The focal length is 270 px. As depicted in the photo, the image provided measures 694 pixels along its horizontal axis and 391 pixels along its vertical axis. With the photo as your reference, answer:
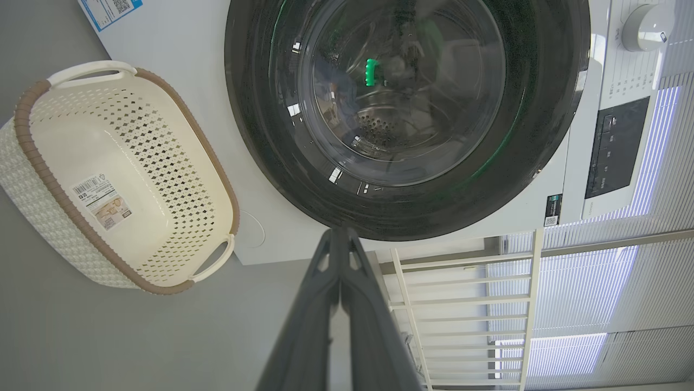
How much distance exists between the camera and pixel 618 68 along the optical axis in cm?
30.7

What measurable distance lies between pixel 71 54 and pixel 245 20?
293 millimetres

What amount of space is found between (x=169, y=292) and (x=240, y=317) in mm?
340

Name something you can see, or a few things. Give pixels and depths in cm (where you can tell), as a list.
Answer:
- dial (646, 27)
- door (260, 135): 39.6 cm
- white railing (461, 304)

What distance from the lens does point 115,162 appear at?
1.366ft

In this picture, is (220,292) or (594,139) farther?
(220,292)

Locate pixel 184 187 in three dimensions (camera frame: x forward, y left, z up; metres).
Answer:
(0.471, 0.286, 0.006)

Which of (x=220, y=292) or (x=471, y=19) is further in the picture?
(x=220, y=292)

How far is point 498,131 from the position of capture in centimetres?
35.7

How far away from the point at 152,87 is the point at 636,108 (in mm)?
660

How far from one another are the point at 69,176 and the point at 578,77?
65.5 centimetres

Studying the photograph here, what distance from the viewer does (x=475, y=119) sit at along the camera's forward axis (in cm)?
37.6

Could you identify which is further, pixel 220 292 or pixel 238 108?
pixel 220 292

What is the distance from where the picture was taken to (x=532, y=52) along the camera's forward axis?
301 millimetres

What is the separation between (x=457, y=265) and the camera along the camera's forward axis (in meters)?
1.582

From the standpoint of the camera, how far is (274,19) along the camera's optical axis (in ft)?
1.072

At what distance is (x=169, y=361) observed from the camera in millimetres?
437

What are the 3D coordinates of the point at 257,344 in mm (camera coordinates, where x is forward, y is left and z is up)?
(656, 218, -382)
